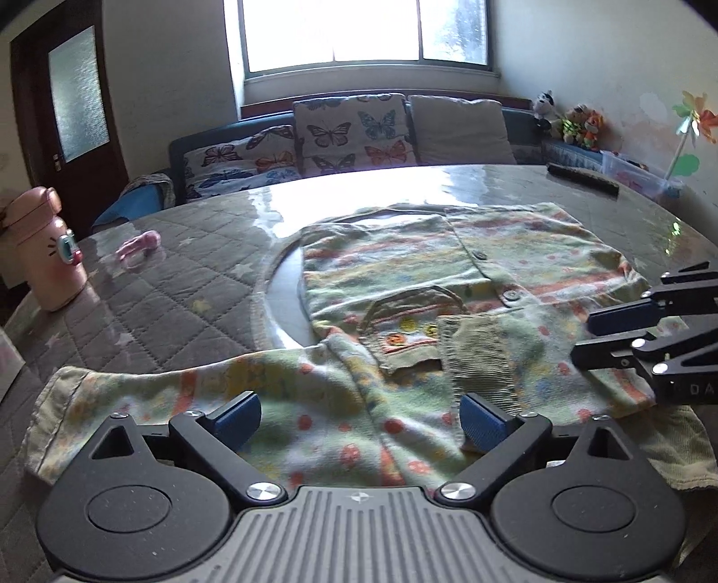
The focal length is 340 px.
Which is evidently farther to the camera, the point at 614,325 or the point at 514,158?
the point at 514,158

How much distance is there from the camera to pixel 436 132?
1.630 metres

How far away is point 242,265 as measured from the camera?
12.46 inches

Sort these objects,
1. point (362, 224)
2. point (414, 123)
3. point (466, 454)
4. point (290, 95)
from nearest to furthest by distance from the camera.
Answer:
point (466, 454)
point (362, 224)
point (414, 123)
point (290, 95)

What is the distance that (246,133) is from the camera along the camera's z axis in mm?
1532

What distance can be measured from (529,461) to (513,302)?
19.1 centimetres

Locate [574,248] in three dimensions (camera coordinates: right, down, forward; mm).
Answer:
(228, -72, 303)

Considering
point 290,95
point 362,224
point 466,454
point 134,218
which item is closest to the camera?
point 466,454

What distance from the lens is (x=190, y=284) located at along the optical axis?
0.299m

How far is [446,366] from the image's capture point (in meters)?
0.186

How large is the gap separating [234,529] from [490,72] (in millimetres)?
3194

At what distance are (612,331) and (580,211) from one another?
0.310 meters

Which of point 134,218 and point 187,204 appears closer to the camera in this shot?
point 187,204

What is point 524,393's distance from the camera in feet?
0.547

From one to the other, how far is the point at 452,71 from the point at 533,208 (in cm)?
259.8

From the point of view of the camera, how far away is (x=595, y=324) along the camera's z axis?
0.641ft

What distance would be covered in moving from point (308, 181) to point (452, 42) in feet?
8.906

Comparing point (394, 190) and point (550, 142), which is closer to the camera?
point (394, 190)

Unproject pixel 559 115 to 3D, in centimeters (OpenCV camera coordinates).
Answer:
(133.0, -134.5, 165.7)

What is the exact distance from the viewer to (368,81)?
2087mm

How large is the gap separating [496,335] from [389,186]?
0.349 m

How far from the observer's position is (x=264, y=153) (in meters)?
1.522

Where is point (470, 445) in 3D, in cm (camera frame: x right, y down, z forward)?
(5.3, 6.4, 14.8)
